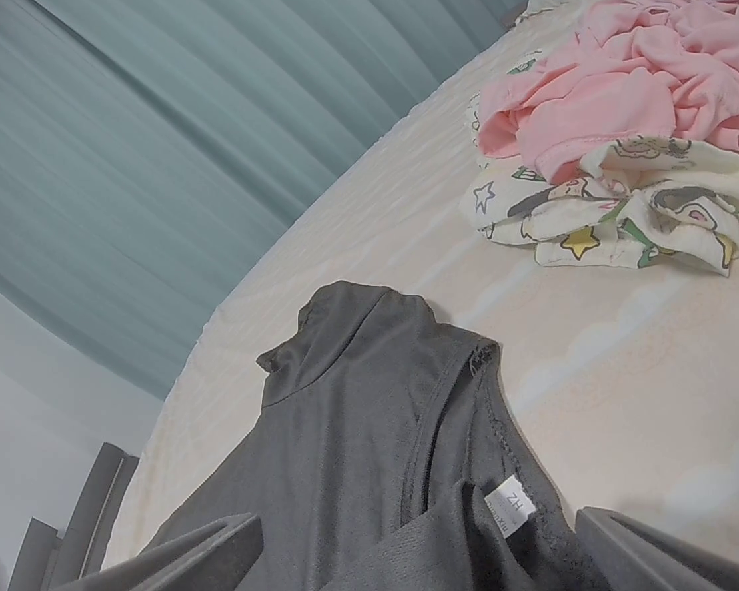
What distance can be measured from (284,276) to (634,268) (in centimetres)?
67.9

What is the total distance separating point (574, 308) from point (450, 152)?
37.3cm

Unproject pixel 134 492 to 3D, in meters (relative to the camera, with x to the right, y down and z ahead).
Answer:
(-0.606, 0.464, 0.692)

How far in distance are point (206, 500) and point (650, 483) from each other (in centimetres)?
41.0

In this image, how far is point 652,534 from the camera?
0.173 feet

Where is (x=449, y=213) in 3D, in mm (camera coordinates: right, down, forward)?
(77, -81, 333)

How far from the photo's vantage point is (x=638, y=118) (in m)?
0.142

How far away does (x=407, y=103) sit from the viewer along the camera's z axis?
1.365 m

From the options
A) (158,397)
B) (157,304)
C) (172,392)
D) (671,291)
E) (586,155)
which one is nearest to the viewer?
(671,291)

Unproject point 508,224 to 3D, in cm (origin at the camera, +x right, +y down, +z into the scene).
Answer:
(8.9, -4.7, 21.2)

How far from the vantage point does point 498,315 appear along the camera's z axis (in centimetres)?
19.4

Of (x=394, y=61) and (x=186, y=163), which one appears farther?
(x=186, y=163)

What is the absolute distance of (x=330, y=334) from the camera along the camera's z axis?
33.2 cm

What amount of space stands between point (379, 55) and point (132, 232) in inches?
56.91

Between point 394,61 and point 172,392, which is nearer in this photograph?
point 172,392

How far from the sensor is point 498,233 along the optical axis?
0.226m

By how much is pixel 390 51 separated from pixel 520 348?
4.862 feet

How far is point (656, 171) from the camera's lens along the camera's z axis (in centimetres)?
13.0

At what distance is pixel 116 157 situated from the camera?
143.0 centimetres

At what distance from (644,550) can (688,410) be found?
69 mm

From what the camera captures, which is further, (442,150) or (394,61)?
(394,61)

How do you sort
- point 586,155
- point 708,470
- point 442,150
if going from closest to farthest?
point 708,470 < point 586,155 < point 442,150

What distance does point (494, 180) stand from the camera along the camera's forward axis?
235 millimetres
